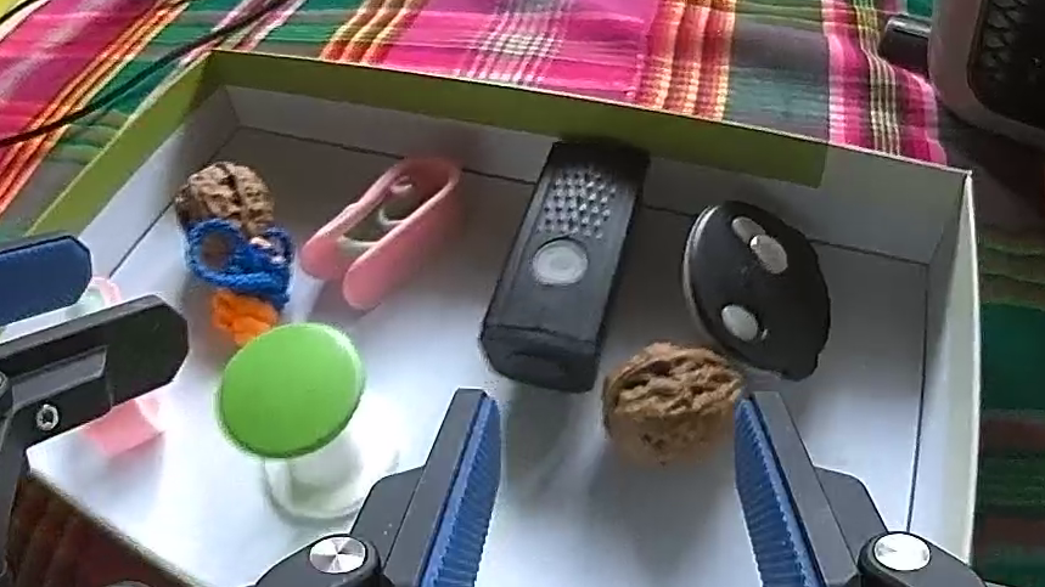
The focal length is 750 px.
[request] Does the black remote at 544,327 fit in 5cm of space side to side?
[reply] Yes
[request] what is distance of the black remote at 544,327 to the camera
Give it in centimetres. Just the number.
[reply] 16.1
